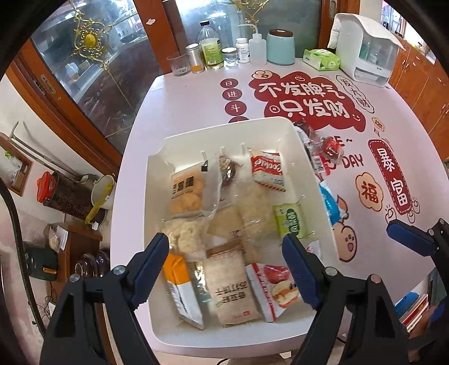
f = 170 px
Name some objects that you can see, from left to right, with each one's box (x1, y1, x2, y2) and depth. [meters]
1. white plastic bin: [91, 175, 116, 210]; 1.105 m
2. white plastic bin: [144, 117, 340, 357]; 0.255 m
3. clear bag of cookies: [162, 217, 207, 262]; 0.225 m
4. drinking glass: [167, 52, 191, 77]; 0.491 m
5. beige cracker package: [204, 250, 260, 325]; 0.215 m
6. clear bag of cookies: [233, 178, 276, 243]; 0.242 m
7. white squeeze bottle: [239, 24, 267, 66]; 0.432 m
8. red and white snack package: [246, 263, 301, 322]; 0.193 m
9. red and white snack package: [248, 148, 286, 191]; 0.285 m
10. green snack package: [273, 202, 307, 238]; 0.259 m
11. green tissue pack: [303, 49, 340, 71]; 0.416 m

